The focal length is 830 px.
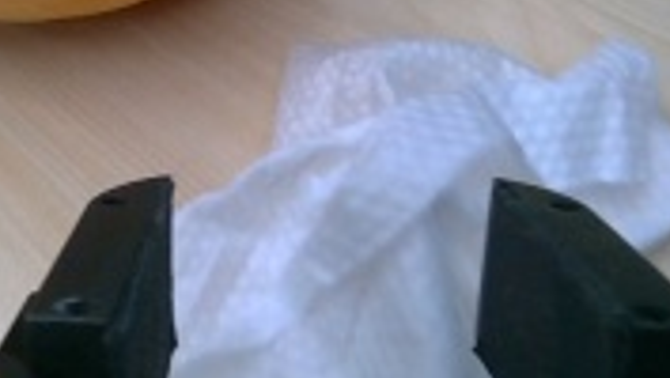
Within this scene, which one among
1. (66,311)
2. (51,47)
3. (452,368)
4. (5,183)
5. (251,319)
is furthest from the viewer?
(51,47)

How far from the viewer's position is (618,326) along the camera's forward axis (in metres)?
0.071

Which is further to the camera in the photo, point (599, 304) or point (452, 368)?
point (452, 368)

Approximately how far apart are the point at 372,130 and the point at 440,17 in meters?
0.080

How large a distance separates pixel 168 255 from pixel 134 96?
108 mm

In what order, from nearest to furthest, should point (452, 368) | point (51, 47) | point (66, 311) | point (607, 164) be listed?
point (66, 311) < point (452, 368) < point (607, 164) < point (51, 47)

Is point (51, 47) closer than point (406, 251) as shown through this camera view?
No

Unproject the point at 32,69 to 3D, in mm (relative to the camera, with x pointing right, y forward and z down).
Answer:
(-80, 209, -31)

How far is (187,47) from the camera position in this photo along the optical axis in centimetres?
21.1

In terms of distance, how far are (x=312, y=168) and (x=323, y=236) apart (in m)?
0.015

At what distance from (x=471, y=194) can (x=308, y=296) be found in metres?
0.033

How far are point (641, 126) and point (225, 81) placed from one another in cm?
9.5

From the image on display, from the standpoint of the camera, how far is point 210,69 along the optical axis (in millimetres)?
206

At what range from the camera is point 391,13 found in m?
0.214

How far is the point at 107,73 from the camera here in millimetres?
207

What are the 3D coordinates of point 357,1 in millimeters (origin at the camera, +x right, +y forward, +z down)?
(5, 217, -49)

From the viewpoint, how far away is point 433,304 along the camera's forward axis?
131mm

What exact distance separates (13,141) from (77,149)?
0.017 meters

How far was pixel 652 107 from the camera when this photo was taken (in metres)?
0.183

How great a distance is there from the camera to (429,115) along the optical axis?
0.467 ft

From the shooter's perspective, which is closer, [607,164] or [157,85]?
[607,164]

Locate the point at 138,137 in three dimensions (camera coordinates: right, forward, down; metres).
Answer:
(-0.048, 0.195, -0.012)

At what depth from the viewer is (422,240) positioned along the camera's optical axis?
13.2 cm
